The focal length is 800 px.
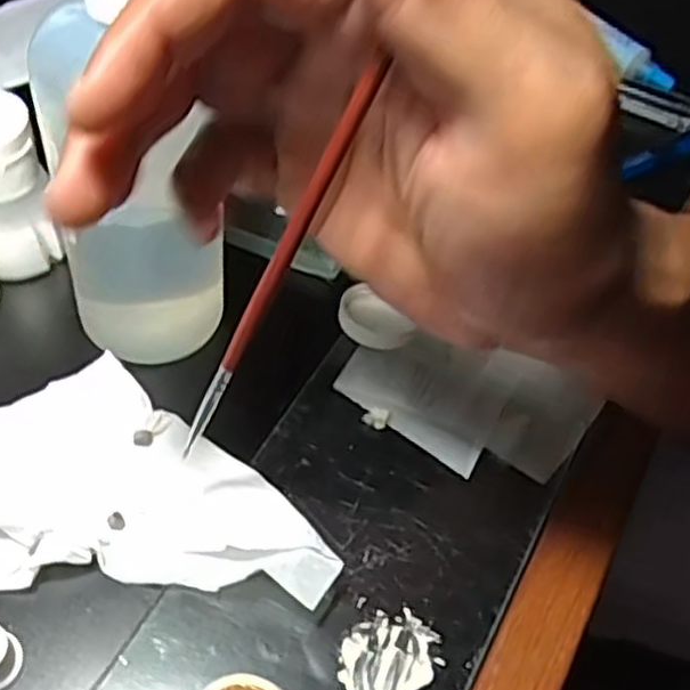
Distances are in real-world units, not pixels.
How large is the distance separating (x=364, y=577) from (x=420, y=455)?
2.26 inches

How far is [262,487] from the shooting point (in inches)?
10.67

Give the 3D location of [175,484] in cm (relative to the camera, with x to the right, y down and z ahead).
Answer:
(-6.0, 4.9, 27.2)

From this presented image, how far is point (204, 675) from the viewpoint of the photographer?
239 millimetres

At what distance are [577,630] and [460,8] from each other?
19.3cm

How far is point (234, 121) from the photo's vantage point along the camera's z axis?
225 mm

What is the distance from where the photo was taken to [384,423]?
12.08 inches

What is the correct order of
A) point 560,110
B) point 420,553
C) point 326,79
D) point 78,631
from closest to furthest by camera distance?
point 560,110 < point 326,79 < point 78,631 < point 420,553

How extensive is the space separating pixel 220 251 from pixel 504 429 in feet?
0.420

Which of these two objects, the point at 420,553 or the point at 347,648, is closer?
the point at 347,648

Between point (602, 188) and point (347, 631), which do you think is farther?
point (347, 631)

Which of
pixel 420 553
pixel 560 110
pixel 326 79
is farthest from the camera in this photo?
pixel 420 553

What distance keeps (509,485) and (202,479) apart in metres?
0.113

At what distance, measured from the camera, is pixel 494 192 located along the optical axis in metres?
0.162

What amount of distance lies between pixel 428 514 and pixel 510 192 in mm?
153

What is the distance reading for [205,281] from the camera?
0.317m

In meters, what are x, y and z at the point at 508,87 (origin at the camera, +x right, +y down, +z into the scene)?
(0.027, -0.043, 0.153)

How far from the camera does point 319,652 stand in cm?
24.4

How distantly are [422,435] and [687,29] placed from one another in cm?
77.1

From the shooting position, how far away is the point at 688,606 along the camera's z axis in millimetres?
1244

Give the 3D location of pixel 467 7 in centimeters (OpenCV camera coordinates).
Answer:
(2.0, -5.7, 15.4)

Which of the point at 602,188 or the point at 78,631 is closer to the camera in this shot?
the point at 602,188

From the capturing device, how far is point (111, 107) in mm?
164
